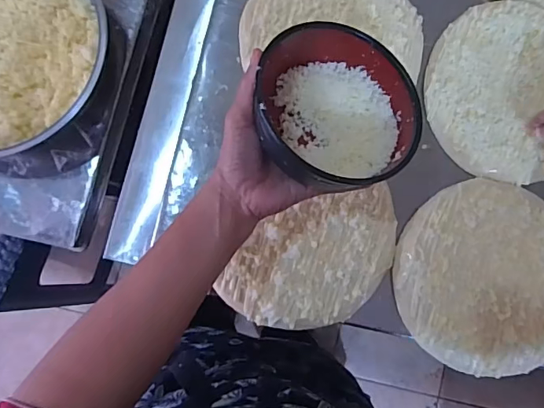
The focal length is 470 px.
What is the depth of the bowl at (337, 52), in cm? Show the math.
Edges: (334, 23), (334, 193)
Actual size ≈ 14.6 cm
Size in pixels = 193 - 23 = 170 px
Depth = focal length × actual size / size in pixels = 470 × 14.6 / 170 = 40.4 cm
